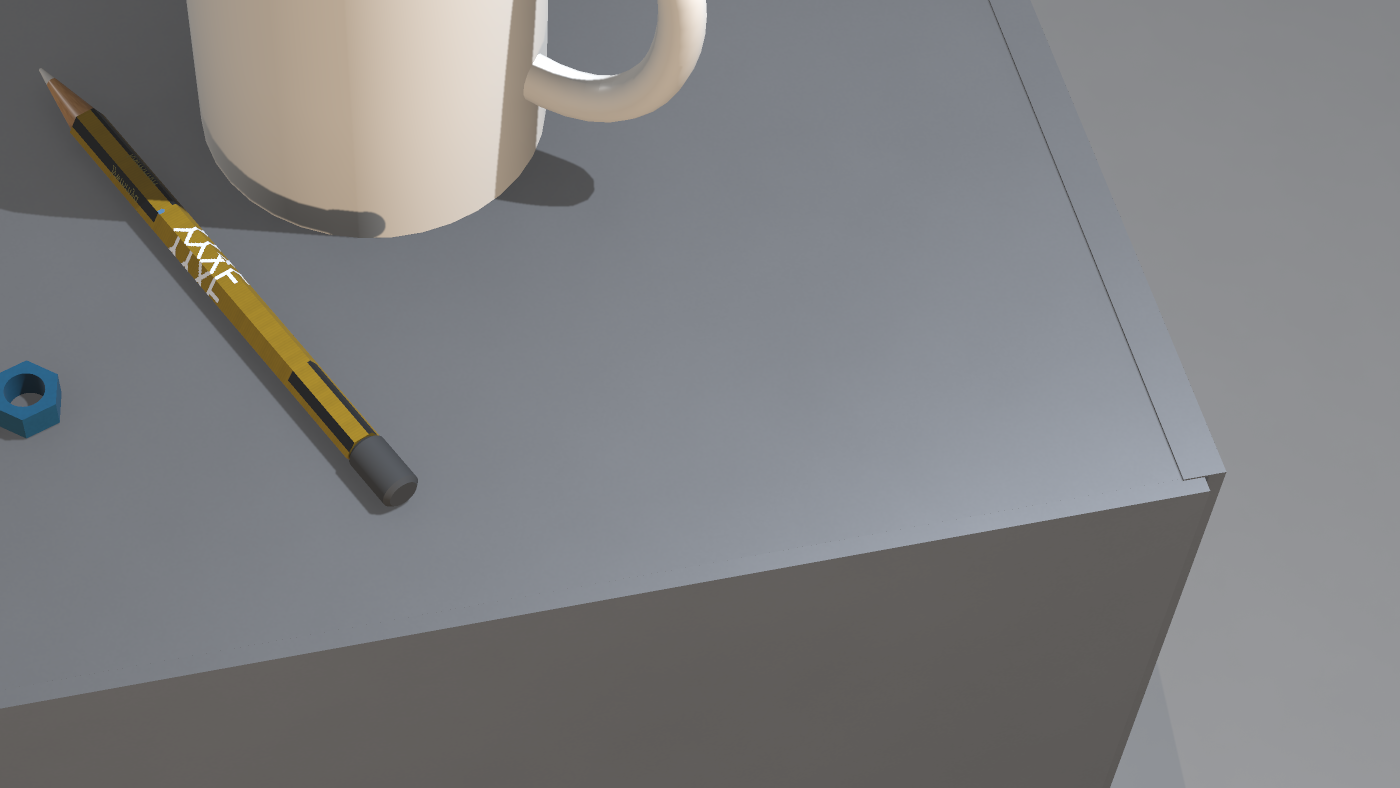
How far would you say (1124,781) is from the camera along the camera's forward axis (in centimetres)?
176.4

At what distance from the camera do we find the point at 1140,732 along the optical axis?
1784 millimetres

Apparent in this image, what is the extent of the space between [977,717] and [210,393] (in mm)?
188

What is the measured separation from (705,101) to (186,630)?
6.80 inches

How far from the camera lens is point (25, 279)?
1.995 ft

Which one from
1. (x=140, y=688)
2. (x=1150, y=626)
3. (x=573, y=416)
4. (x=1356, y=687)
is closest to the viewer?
(x=140, y=688)

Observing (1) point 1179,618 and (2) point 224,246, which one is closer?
(2) point 224,246

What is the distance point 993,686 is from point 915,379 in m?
0.079

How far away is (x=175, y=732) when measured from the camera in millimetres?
572

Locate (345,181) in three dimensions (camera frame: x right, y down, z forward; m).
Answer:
(-0.074, -0.044, 0.604)

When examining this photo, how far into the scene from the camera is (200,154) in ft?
2.068

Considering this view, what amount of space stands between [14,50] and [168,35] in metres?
0.034

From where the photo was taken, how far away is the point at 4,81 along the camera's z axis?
0.639 metres

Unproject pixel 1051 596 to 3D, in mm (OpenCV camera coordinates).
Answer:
(74, 43, 615)

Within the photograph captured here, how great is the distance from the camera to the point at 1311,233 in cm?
202.2

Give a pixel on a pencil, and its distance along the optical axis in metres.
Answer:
(237, 300), 0.598 metres

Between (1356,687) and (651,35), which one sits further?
(1356,687)

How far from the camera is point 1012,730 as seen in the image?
2.173 ft
